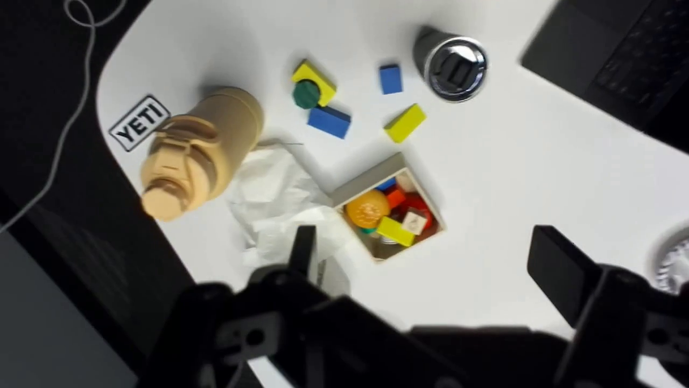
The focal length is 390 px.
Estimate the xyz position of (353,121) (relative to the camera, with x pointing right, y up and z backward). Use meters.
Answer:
(0.010, 0.114, -0.612)

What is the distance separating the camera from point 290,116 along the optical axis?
1.991 ft

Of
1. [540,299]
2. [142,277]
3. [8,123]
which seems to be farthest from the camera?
[142,277]

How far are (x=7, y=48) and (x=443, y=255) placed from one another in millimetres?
1524

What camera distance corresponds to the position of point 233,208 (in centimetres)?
66.6

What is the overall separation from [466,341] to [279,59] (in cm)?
54.3

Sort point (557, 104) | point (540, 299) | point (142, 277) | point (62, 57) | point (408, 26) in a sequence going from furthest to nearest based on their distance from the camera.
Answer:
point (142, 277)
point (62, 57)
point (540, 299)
point (557, 104)
point (408, 26)

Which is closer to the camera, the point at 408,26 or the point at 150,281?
the point at 408,26

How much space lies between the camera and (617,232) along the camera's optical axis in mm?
702

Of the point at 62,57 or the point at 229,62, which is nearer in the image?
the point at 229,62

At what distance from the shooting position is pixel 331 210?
24.23 inches

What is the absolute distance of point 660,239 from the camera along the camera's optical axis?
27.84 inches

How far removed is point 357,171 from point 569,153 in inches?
13.41

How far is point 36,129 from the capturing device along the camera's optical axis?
1.420m

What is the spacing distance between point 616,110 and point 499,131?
17.1 cm

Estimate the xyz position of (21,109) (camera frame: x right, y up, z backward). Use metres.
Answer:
(-1.142, 0.299, -1.385)

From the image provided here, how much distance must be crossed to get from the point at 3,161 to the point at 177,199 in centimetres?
157.5

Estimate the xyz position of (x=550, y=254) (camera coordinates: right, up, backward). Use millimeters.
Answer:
(73, -22, -143)

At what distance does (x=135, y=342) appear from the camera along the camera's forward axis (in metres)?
1.939

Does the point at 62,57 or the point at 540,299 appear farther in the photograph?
the point at 62,57

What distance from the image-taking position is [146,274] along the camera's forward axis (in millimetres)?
1740

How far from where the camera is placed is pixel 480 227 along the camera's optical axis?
70.2cm

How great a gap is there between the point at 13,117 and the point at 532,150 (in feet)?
5.508
